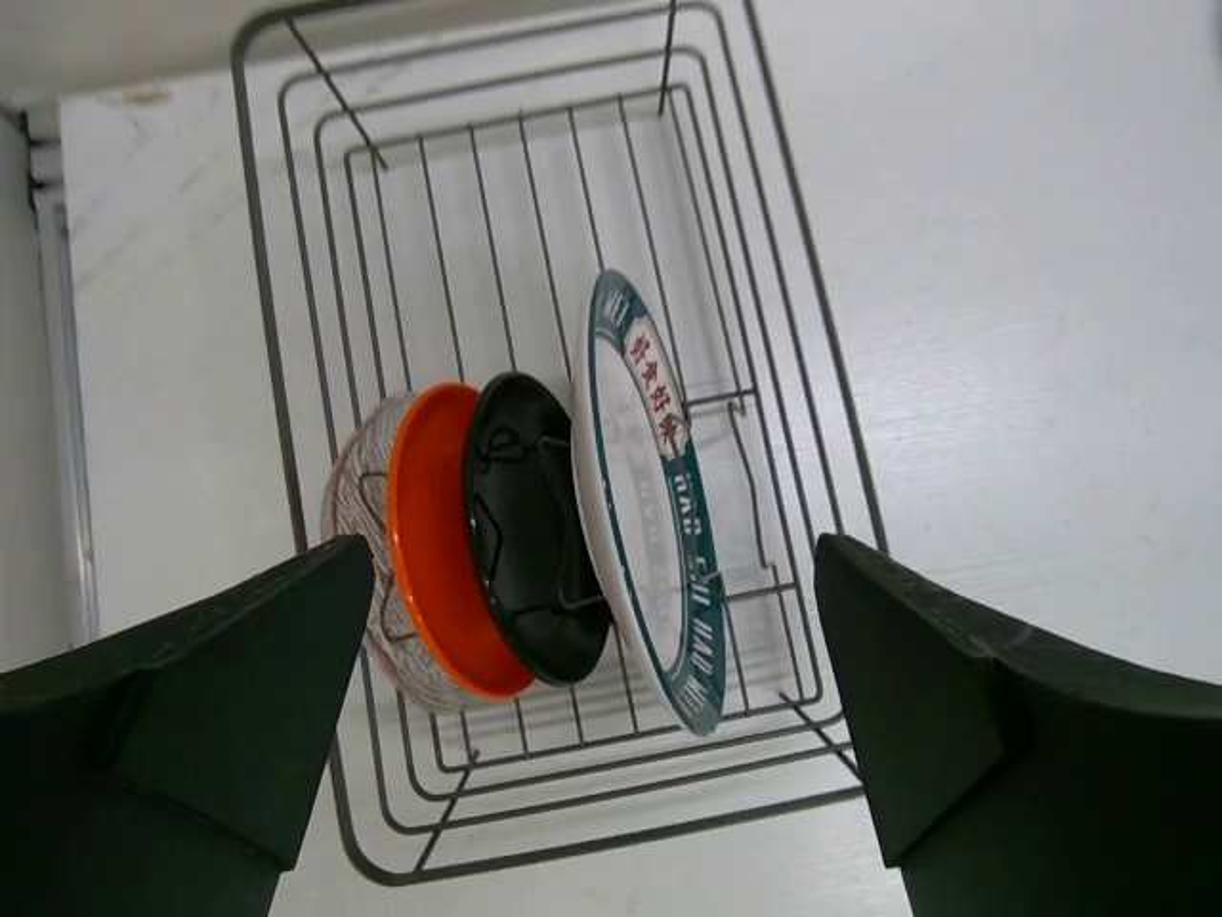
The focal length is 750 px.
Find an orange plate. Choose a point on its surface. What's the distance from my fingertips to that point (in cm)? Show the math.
Where the fingertips would meet: at (587, 550), depth ≈ 14.9 cm
Orange plate: at (434, 572), depth ≈ 30.2 cm
Forward = object depth - fingertip depth = 30.2 - 14.9 = 15.3 cm
Right of the fingertips ≈ -6.8 cm
Down from the fingertips ≈ 2.5 cm
Distance = √(forward² + right² + down²) = √(15.3² + (-6.8)² + 2.5²) = 16.9 cm
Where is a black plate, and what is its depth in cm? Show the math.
Position in the image: (527, 543)
Edge pixels: (498, 377), (562, 685)
Span in pixels = √((562 - 498)² + (685 - 377)²) = 315 px
Physical span ≈ 14.0 cm
Depth = focal length × physical span / span in pixels = 750 × 14.0 / 315 = 33.3 cm
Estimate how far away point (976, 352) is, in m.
0.442
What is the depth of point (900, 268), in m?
0.449
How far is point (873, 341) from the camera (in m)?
0.444
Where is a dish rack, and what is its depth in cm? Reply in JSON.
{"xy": [447, 176], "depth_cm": 46.0}
